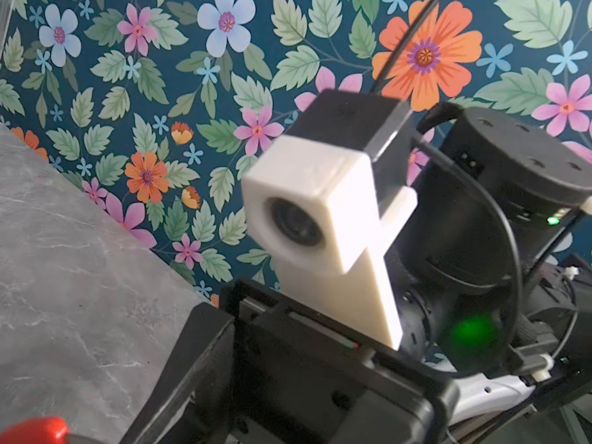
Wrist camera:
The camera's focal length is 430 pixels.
Along the viewing direction, how far away is the spot at pixel [227, 97]? A rough figure will do. Reply in plain English.
Answer:
I'd estimate 67 cm.
Is the spot at pixel [263, 434] nearer to the camera than the spot at pixel [211, 75], or the other way round? Reply in plain English.
Answer:
The spot at pixel [263, 434] is in front.
Checking: how far is the spot at pixel [473, 320] from the spot at pixel [318, 396]? A rough figure will do. Reply in plain English.
Answer:
About 11 cm, straight-line.
Estimate the distance from the camera to the spot at pixel [473, 320]. A rough figure will do. Reply in plain English.
Answer:
I'd say 25 cm.
whats closer to the camera the spot at pixel [318, 396] or the spot at pixel [300, 255]
Reply in plain English.
Answer:
the spot at pixel [300, 255]
The spot at pixel [172, 145] — depth? A rough figure will do. Reply in plain English.
Answer:
The depth is 71 cm.
The spot at pixel [211, 75] is how far from the spot at pixel [300, 255]? A rough figure will do. Reply in plain English.
Answer:
Close to 59 cm.
